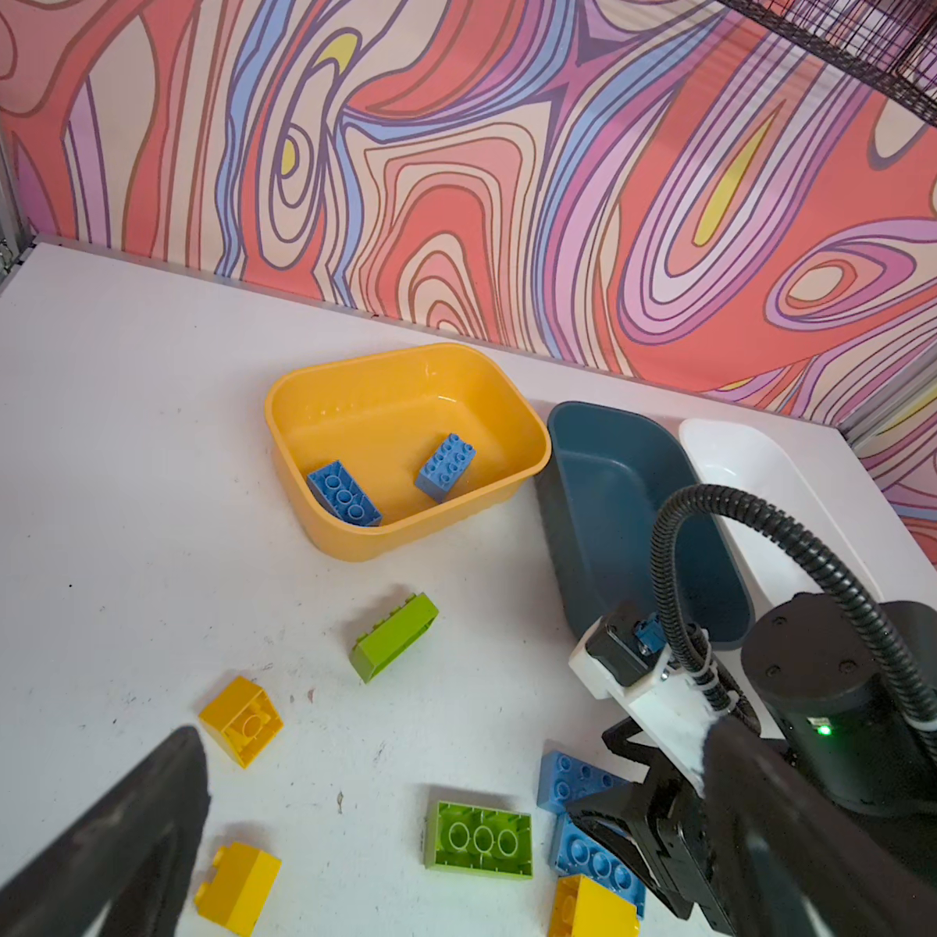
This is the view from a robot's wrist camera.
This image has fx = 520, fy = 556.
Question: To end up at the blue lego seen at (452, 457), should the yellow lego seen at (233, 896) be nudged left or right?
1) left 2) right
Answer: 2

Question: With the green brick seen at (478, 841) as the goal, is the required motion of the yellow lego seen at (233, 896) to the left or to the right in the image?
1) left 2) right
Answer: 2

Question: Does the blue lego seen at (452, 457) have to move farther from or closer to the camera to get to the yellow lego seen at (233, 896)?
1) farther 2) closer
Answer: 2

Question: As the frame is displayed, does the green brick seen at (478, 841) sit down or up from the blue lego seen at (452, 457)?
1) down 2) up
Answer: 1

Question: to bring the green brick seen at (478, 841) to the blue lego seen at (452, 457), closer to camera or farther from camera?
1) closer 2) farther
Answer: 2

Question: To land on the blue lego seen at (452, 457), should the yellow lego seen at (233, 896) move up or down on screen?
1) down 2) up
Answer: 2

